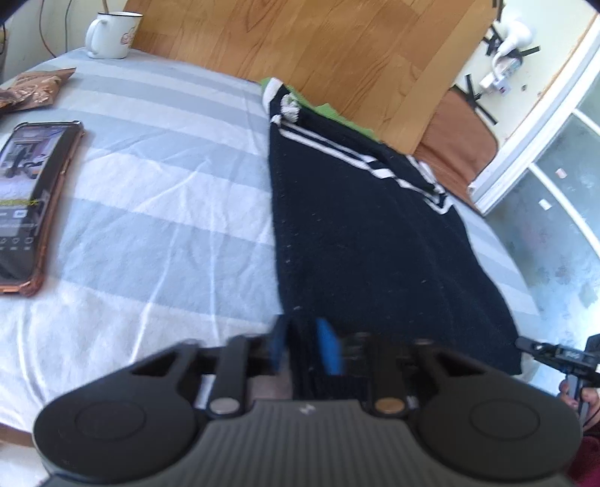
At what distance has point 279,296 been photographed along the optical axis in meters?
0.181

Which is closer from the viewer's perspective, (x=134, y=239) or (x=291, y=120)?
(x=134, y=239)

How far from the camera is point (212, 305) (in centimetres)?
15.5

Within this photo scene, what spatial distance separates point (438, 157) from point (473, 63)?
0.311m

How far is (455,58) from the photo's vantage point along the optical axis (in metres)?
0.495

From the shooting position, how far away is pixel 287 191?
0.251 metres

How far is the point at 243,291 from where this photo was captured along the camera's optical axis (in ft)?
0.564

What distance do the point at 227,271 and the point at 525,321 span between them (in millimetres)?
583

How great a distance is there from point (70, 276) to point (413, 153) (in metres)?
0.747

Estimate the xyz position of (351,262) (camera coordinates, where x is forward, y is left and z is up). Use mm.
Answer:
(220, -36, -5)

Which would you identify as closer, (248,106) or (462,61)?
(248,106)

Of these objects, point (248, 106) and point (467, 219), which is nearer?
point (248, 106)

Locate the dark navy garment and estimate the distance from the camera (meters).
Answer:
[359,232], 0.252 meters

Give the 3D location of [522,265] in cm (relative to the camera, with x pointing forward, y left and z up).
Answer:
(67.2, -66.2, -2.4)

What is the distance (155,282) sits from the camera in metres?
0.143

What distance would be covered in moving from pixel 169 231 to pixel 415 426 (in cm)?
17.3

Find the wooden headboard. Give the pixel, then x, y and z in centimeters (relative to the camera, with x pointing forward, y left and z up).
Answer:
(330, 49), at (47.9, -5.2, 44.5)

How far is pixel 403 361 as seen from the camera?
0.084 metres

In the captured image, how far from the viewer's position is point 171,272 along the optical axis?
15.3 cm

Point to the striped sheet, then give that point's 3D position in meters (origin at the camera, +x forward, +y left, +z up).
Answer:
(157, 195), at (0.180, 0.108, 0.045)
